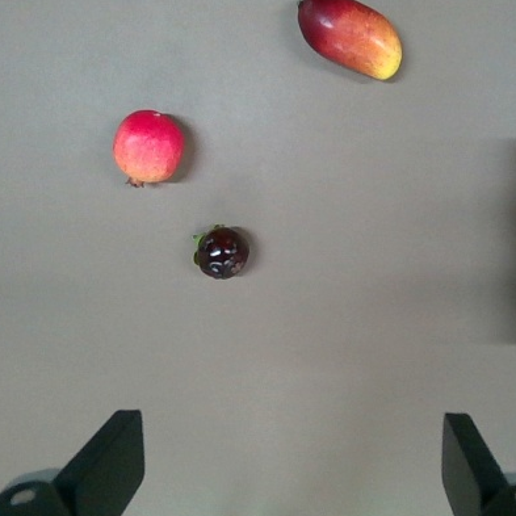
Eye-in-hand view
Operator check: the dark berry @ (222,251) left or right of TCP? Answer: Left.
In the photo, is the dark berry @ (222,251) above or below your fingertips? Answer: Above.
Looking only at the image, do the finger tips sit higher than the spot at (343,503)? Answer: Yes.
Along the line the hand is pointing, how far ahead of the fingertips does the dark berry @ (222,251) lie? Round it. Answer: About 42 cm.
